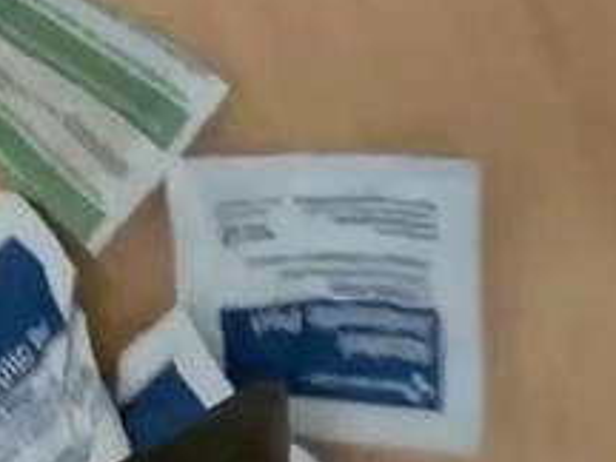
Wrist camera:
> From where the camera is, is pixel [75, 275] the more distant one compared to pixel [583, 64]? True or false?
True.
> At what distance from the camera does pixel [312, 27] appear? [cm]
Approx. 13.8 centimeters.
> Camera-to-pixel [392, 101] range? [cm]
Approx. 13.9 centimeters.
> the camera and pixel [95, 144] more than 9 centimeters apart? True or false?
True.
> Tell me how far into the scene pixel [238, 9] sits, measured from the camera. [cm]
Approx. 14.0 centimeters.
> Could you estimate how far pixel [392, 27] is from the camera? [cm]
Approx. 13.6 centimeters.
